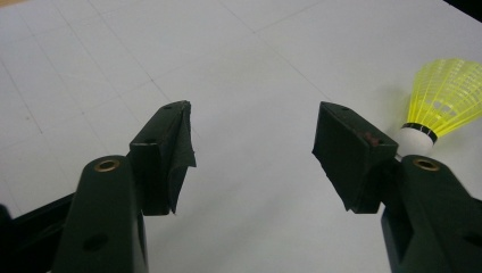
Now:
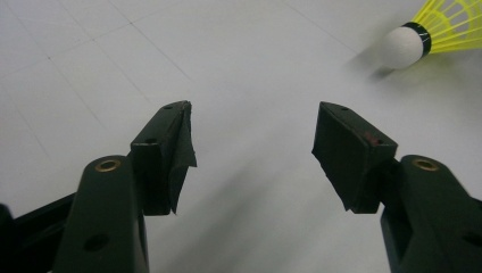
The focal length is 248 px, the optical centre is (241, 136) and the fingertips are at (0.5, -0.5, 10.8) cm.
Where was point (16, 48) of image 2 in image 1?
[56, 103]
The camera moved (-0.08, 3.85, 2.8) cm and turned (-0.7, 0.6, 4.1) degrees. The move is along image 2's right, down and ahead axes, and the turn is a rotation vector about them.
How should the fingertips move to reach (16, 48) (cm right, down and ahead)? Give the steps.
Match in image 1: (56, 103)
Lens distortion: small
Without the rotation = (56, 103) rotated by (0.7, -0.6, -4.1) degrees = (50, 113)
Shift in y = 113 − 48 = 65 px
Pixels from centre = 113 − 136 = -23 px
Depth = (focal length × move down − pixels from centre × move ahead) / shift = (248 × 3.85 − (-23) × 2.8) / 65 = (954.8 − (-64.4)) / 65 = 1019.2 / 65 = 15.7 cm
Right of the camera ≈ -14.4 cm
Down from the camera ≈ -5.7 cm
Offset = (right, down, depth) − fingertips = (-14.4, -5.7, 15.7) − (0.5, -0.5, 10.8) = (-14.9, -5.2, 4.9) cm
If I closed now, would that point be between the fingertips? no
